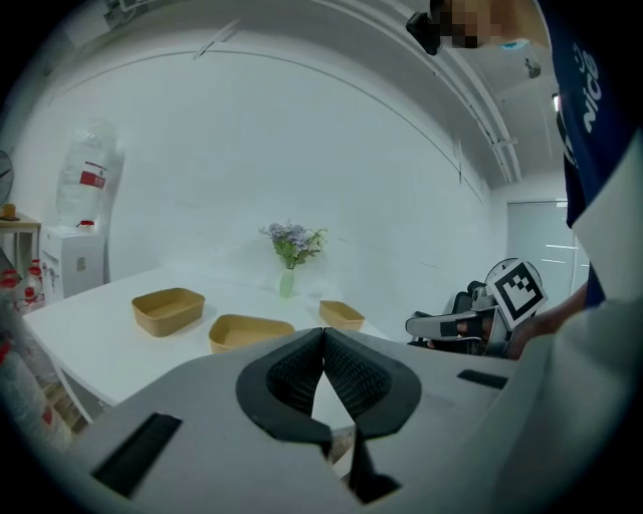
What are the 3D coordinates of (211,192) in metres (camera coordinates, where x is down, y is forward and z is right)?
(-0.287, 0.565, -0.498)

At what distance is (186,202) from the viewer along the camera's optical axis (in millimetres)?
529

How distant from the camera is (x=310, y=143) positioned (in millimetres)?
692

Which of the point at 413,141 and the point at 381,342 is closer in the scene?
the point at 381,342

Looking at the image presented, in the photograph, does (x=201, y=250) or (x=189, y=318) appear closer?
(x=189, y=318)

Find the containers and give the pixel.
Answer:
[169, 310]

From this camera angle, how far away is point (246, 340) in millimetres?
289

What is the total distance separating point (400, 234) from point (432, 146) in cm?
102.5

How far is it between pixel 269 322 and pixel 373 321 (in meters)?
0.806

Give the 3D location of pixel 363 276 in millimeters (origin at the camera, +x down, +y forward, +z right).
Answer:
(122, 867, 239)

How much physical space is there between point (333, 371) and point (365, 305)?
88.0cm

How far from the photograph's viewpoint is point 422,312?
112.5cm

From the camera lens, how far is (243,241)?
0.636m

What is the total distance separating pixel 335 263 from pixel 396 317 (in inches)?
26.39

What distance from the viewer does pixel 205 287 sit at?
48.9cm

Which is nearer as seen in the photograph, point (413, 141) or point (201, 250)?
point (201, 250)

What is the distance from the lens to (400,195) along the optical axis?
92.5cm

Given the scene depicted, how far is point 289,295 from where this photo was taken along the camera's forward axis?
65.0 cm
